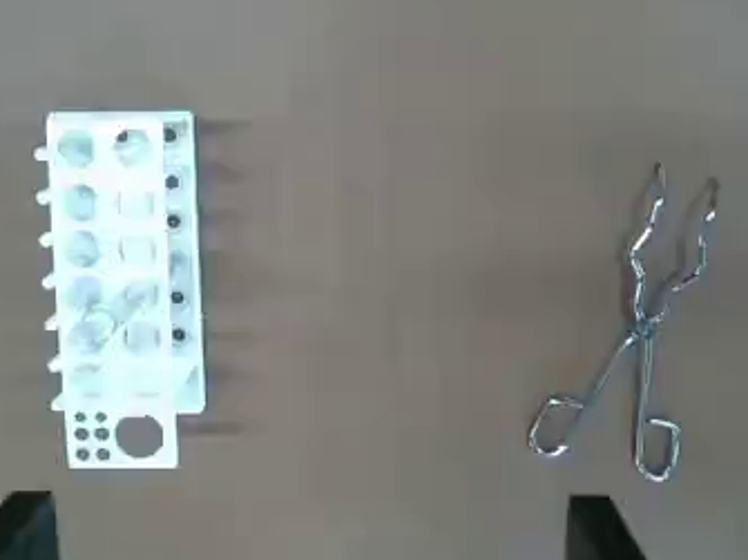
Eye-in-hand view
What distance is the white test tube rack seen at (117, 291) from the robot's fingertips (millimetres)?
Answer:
roughly 401 mm
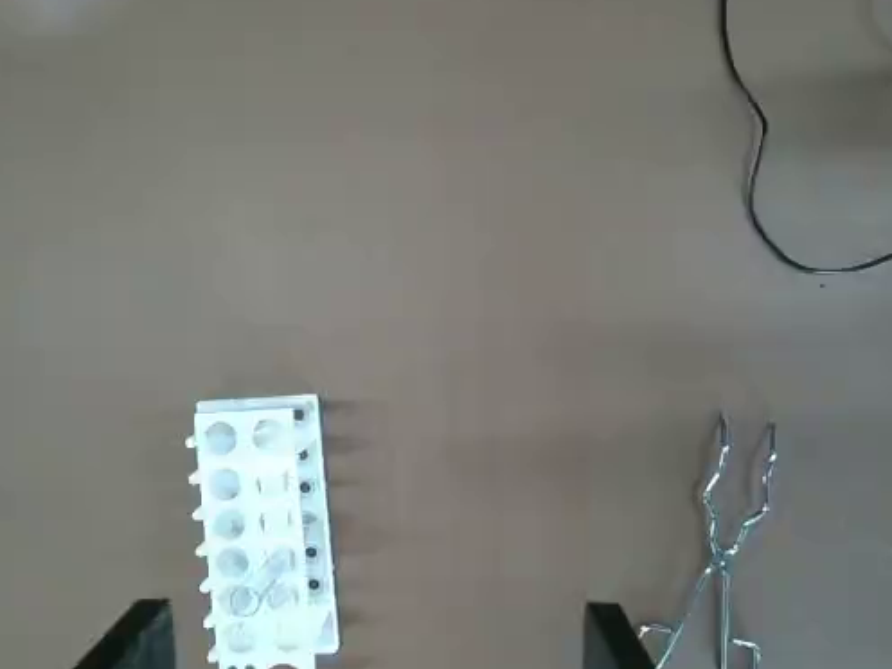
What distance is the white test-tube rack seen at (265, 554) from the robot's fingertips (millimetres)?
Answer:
roughly 359 mm
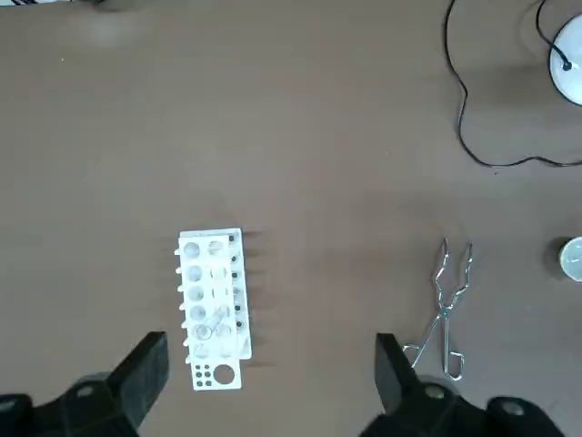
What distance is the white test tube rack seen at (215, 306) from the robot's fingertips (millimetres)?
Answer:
roughly 358 mm
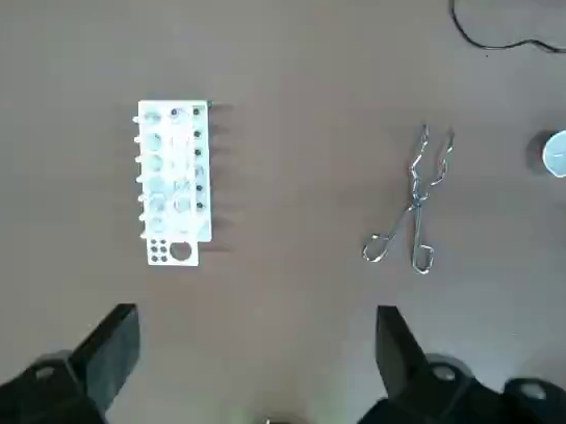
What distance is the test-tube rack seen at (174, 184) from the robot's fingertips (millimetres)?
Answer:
roughly 402 mm
